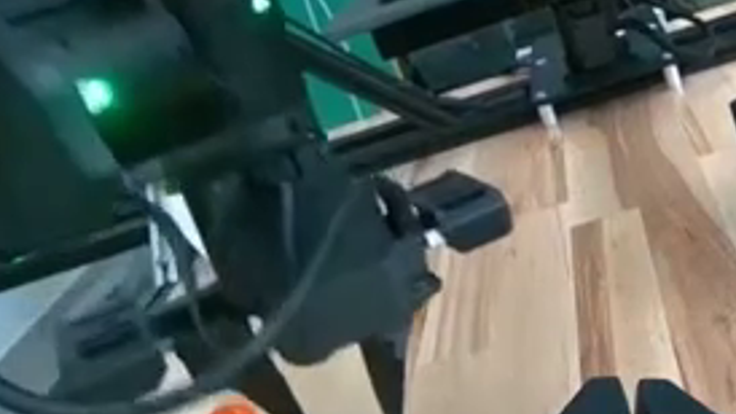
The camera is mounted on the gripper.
From the lens, pixel 71,364 is about 33.8 centimetres away.
In camera coordinates, pixel 178,63 has a depth of 29.3 centimetres.
Depth-wise, of pixel 299,372 and pixel 141,17, the nearer is pixel 141,17.
The range from the camera to pixel 463,157 is 72.8 centimetres.
